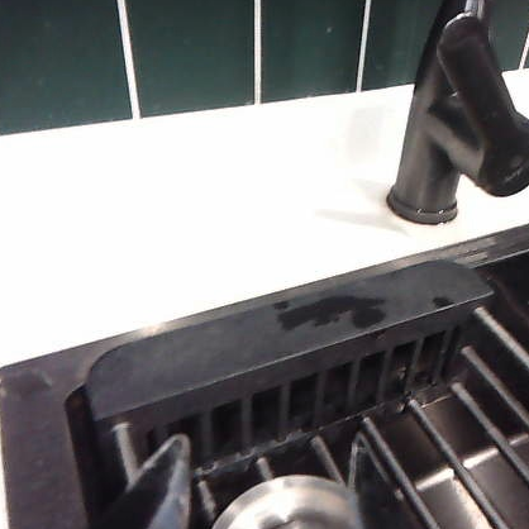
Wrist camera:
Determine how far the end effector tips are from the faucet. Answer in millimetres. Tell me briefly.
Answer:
Something like 225 mm.
